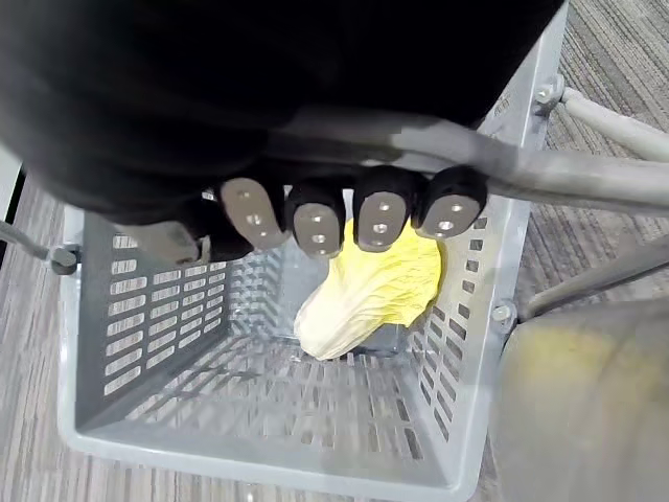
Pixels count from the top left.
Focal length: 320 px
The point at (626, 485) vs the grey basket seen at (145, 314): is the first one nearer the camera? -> yes
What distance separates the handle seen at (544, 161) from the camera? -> Somewhere near 2.9 in.
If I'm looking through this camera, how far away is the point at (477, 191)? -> 2.9 in, roughly.
